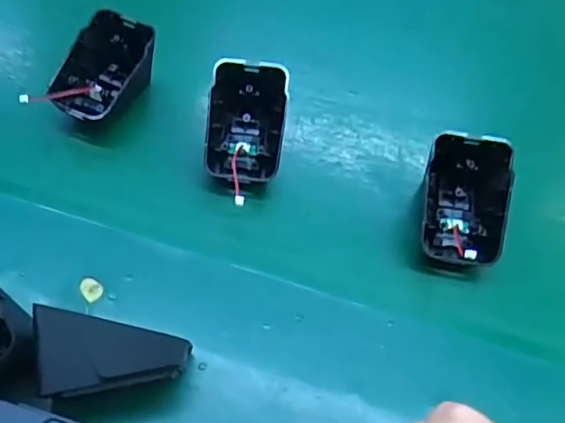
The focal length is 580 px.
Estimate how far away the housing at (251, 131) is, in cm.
34.1
